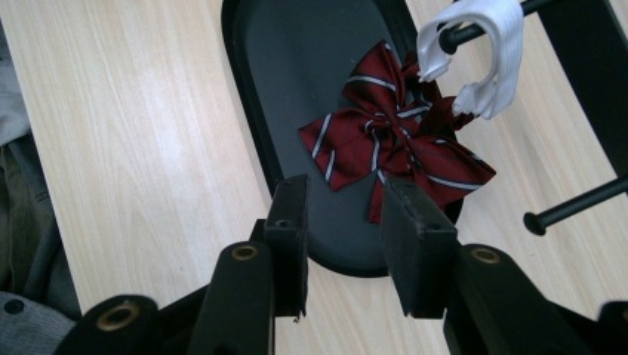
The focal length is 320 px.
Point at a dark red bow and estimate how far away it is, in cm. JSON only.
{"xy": [378, 136], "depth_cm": 27.1}
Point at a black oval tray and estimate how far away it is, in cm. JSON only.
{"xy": [296, 40], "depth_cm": 29.6}
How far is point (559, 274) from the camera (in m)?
0.279
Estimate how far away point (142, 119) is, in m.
0.296
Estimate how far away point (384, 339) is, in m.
0.277
